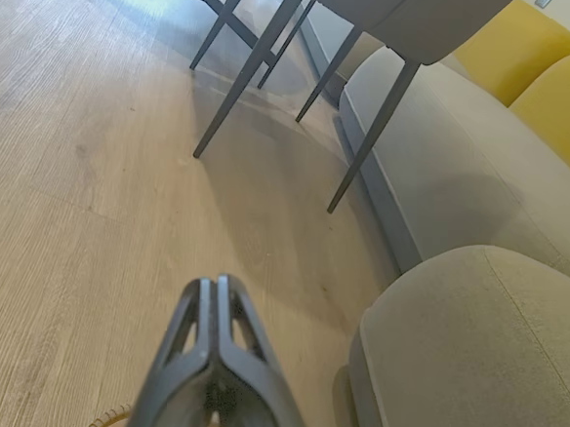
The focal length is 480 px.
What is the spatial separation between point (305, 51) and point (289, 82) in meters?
0.51

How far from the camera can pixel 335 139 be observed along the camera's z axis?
5.505 ft

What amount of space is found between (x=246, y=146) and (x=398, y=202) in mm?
424

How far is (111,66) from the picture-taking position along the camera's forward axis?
120.3cm

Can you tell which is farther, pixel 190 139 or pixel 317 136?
pixel 317 136

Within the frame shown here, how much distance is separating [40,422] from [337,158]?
4.036 feet

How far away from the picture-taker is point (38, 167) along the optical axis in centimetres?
79.5

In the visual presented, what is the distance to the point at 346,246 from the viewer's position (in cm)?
118.4

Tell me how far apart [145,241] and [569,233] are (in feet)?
2.57

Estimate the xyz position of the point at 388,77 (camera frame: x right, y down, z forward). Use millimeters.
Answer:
(331, -443, 1603)

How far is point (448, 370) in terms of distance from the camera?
601 mm

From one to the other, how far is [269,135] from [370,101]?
413mm

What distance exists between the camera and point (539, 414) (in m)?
0.50

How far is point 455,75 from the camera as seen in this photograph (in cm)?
162.6

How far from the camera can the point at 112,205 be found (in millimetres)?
833

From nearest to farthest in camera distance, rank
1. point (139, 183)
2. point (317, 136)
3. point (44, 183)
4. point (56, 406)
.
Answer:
1. point (56, 406)
2. point (44, 183)
3. point (139, 183)
4. point (317, 136)

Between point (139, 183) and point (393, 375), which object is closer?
point (393, 375)

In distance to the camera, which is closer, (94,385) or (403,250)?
(94,385)

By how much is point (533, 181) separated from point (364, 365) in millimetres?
624

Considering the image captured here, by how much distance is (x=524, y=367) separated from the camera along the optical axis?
21.25 inches

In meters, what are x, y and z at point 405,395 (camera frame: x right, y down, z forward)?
(0.157, 0.239, 0.637)

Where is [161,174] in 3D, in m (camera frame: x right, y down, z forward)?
(-0.261, -0.083, 0.982)

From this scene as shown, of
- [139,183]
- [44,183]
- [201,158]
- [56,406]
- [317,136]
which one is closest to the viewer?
[56,406]
